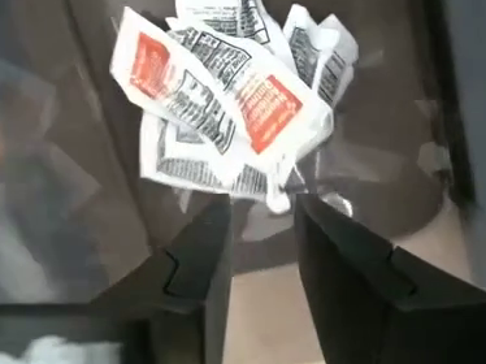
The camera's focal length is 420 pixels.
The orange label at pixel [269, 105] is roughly 0.7 inches across.
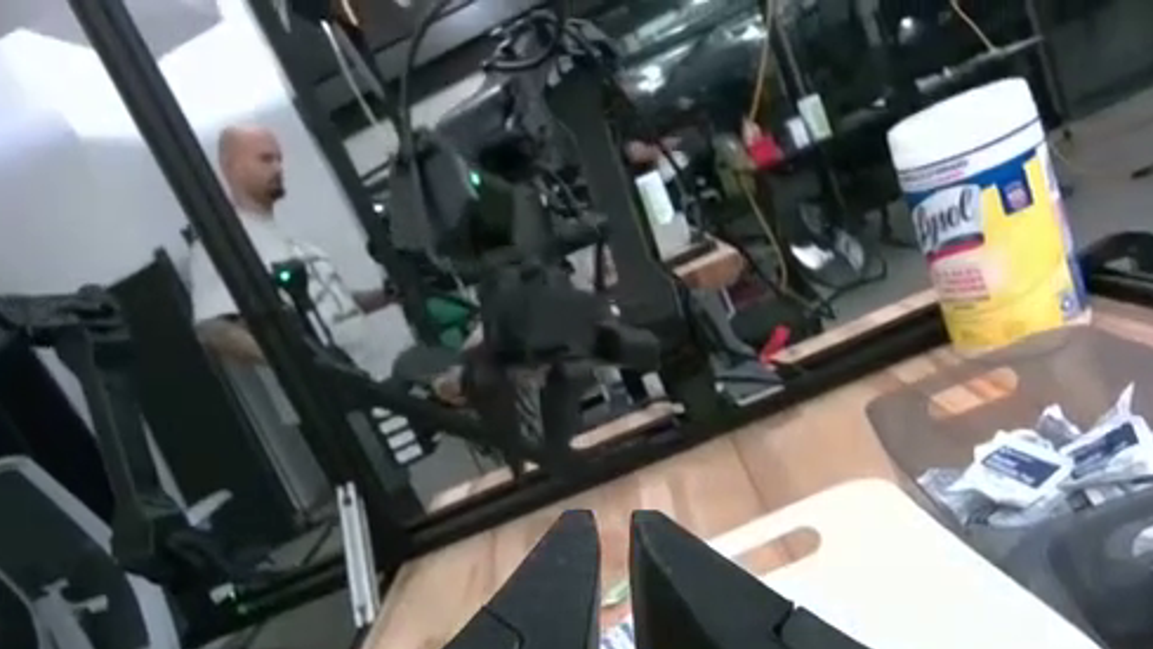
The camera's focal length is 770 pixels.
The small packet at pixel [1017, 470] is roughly 1.8 inches across.
